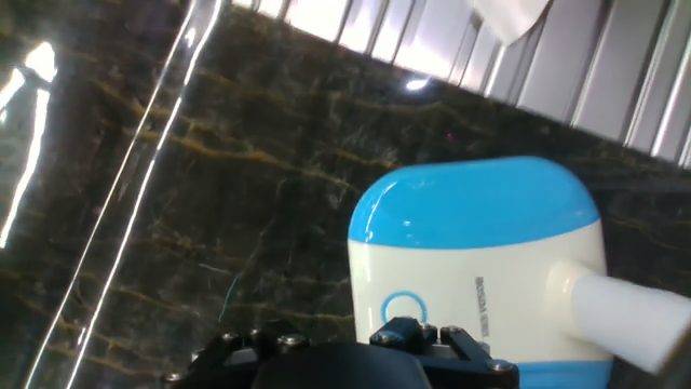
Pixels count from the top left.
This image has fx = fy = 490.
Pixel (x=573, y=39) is 0.0 cm above the counter.
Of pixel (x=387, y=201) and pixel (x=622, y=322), pixel (x=387, y=201) is lower.
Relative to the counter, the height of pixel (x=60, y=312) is 0.0 cm.
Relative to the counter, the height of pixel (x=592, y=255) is 2.9 cm.
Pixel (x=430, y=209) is 2.3 cm above the counter.
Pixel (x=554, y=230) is 3.0 cm above the counter.
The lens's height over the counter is 32.0 cm.
